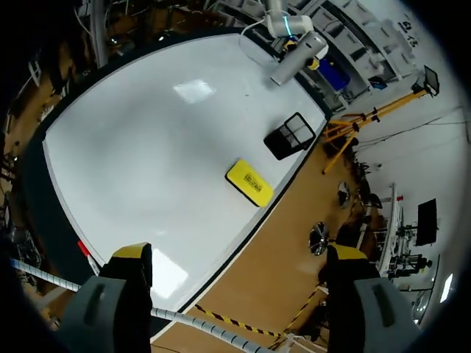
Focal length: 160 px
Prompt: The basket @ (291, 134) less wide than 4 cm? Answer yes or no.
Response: no

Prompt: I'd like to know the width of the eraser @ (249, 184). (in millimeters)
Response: 57 mm

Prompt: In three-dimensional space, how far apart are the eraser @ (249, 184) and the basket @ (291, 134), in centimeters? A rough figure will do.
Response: 14 cm

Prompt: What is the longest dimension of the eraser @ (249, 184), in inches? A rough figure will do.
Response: 4 in

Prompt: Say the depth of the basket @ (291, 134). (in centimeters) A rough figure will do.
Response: 32 cm

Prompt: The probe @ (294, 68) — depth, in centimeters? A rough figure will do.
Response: 29 cm

